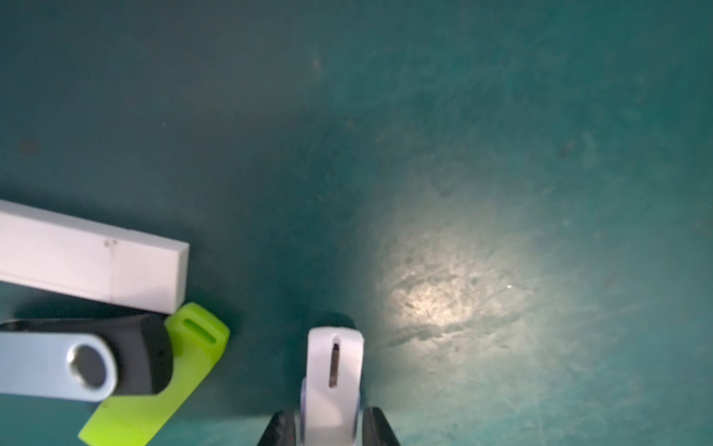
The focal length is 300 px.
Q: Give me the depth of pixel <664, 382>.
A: The camera is 4.3 inches from pixel <664, 382>.
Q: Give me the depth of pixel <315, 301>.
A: The camera is 3.5 inches from pixel <315, 301>.
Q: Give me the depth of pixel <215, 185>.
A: The camera is 3.0 inches from pixel <215, 185>.
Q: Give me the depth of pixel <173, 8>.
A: The camera is 2.5 inches from pixel <173, 8>.
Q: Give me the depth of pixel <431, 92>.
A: The camera is 3.0 inches from pixel <431, 92>.
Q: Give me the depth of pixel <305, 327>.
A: The camera is 3.6 inches from pixel <305, 327>.
